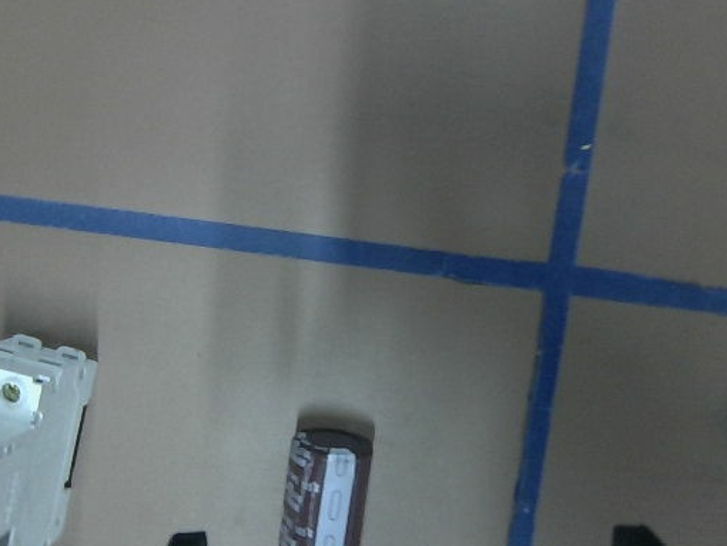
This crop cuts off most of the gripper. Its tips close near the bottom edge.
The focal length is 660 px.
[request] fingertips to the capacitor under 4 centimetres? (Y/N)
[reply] N.
